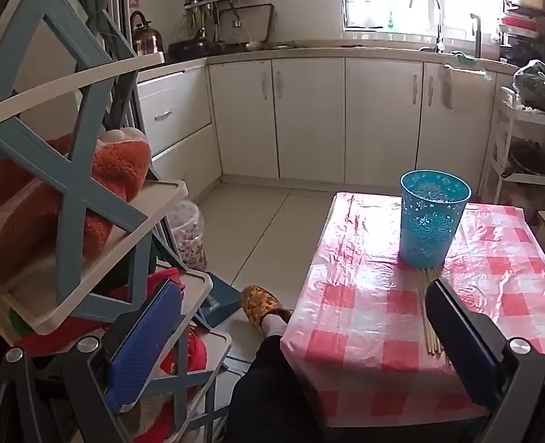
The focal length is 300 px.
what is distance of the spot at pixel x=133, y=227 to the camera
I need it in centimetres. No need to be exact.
Approx. 29cm
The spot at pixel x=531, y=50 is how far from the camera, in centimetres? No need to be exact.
Approx. 101cm
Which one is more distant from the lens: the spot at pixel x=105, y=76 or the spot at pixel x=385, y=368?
The spot at pixel x=385, y=368
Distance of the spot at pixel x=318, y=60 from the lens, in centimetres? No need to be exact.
Approx. 128cm
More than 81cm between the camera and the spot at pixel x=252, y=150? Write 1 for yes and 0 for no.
1
